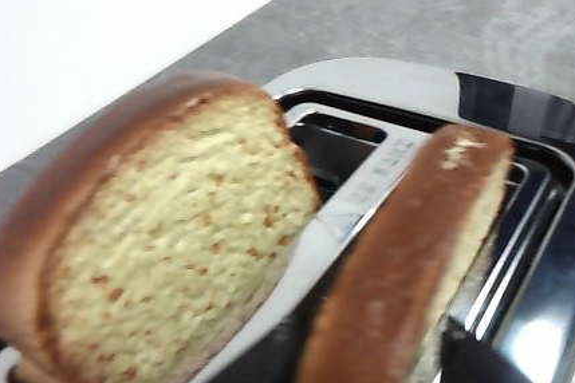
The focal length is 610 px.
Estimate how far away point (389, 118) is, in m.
0.247
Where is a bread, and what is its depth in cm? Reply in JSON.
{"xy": [146, 245], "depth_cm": 15.7}
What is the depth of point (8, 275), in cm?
14.0
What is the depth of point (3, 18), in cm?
51.1
